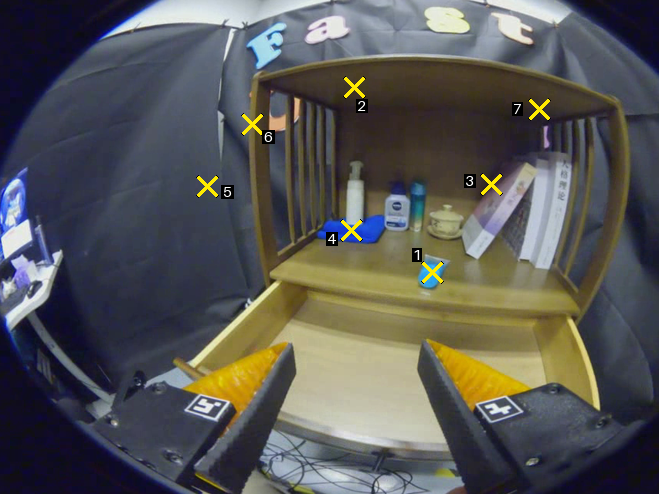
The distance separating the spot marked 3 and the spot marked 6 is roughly 54.5 cm.
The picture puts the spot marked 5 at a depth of 103.9 cm.
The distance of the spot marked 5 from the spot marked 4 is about 82.3 cm.
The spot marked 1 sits 34.9 cm from the camera.
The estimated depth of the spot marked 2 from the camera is 38.4 cm.
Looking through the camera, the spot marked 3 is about 51.0 cm away.
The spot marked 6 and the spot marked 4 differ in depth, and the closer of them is the spot marked 6.
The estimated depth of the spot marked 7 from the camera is 28.7 cm.
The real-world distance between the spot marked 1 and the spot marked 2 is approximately 40.6 cm.
